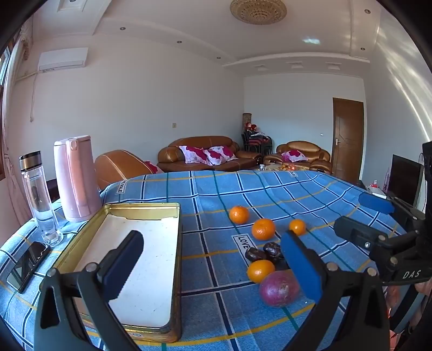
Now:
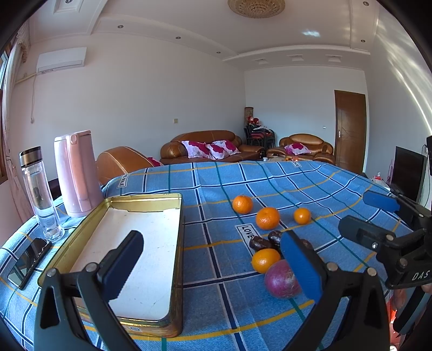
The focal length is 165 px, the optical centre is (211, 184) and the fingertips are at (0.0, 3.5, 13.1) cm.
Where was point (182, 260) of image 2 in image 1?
[180, 269]
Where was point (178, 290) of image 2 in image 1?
[177, 298]
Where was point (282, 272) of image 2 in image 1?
[276, 283]
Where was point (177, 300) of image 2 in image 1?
[177, 308]
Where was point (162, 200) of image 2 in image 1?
[160, 209]
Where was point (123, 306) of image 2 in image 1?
[124, 313]
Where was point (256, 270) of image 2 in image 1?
[252, 280]
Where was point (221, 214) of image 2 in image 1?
[218, 223]
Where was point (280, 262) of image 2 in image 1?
[274, 273]
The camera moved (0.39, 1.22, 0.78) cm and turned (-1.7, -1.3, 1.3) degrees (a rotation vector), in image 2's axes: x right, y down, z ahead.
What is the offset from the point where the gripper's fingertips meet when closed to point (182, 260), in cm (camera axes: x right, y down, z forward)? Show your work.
Match in image 1: (180, 269)
Lens distortion: too large to triangulate
Depth ~ 22.1 cm
Right of the camera ~ -4.2 cm
Down from the camera ~ 11.2 cm
Offset = (right, down, depth) - fingertips = (-4.2, 11.2, 22.1) - (0.0, 3.5, 13.1) = (-4.2, 7.7, 9.0) cm
If I closed now, would that point be between the fingertips? no
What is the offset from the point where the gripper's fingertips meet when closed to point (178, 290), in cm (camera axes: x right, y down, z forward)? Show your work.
Match in image 1: (177, 298)
Lens distortion: too large to triangulate
Depth ~ 15.5 cm
Right of the camera ~ -3.6 cm
Down from the camera ~ 11.8 cm
Offset = (right, down, depth) - fingertips = (-3.6, 11.8, 15.5) - (0.0, 3.5, 13.1) = (-3.6, 8.3, 2.4) cm
If I closed now, would that point be between the fingertips? no
